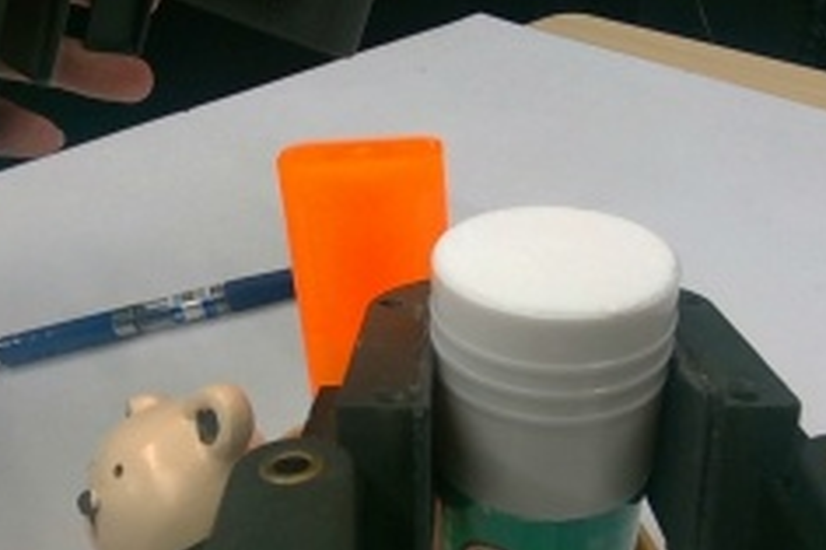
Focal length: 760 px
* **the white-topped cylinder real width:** 2.5 centimeters.
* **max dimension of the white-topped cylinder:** 3.7 centimeters.
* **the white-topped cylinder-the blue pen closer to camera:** The white-topped cylinder.
